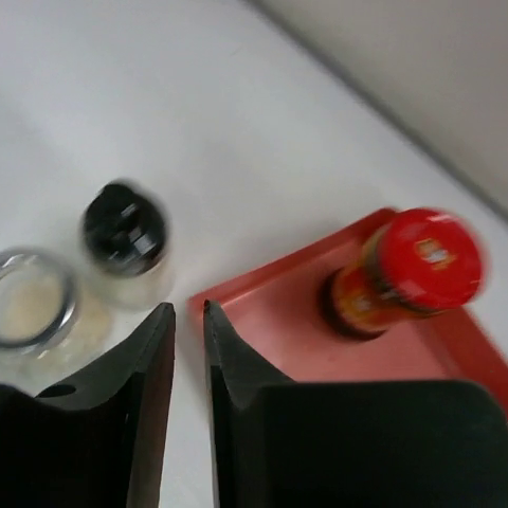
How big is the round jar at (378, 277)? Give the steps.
Physical span ≈ 11.9 cm
Edges: (326, 297), (475, 243)
Span in pixels = sqrt((475 - 326)^2 + (297 - 243)^2) = 158 px
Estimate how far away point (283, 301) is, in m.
0.372
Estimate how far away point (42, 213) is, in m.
0.387
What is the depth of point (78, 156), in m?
0.412
